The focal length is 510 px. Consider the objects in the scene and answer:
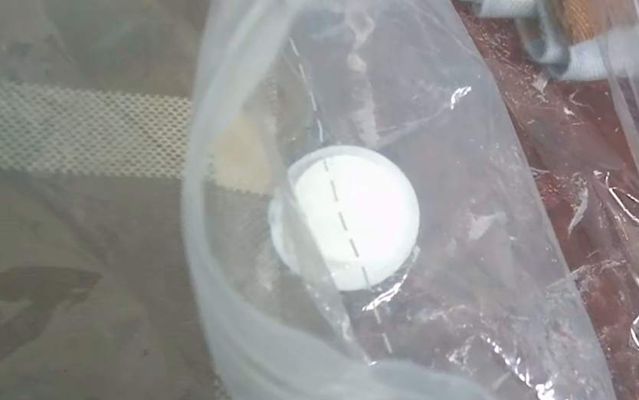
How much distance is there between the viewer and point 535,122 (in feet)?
0.899

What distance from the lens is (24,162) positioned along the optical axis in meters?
0.195

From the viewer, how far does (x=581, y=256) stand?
0.243 metres

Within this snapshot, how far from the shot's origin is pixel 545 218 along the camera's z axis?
0.817 ft

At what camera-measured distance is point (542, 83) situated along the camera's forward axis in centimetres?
28.7

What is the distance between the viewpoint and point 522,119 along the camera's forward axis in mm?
273

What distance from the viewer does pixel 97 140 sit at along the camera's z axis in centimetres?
20.2

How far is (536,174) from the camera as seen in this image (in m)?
0.259

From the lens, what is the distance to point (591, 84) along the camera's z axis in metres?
0.294
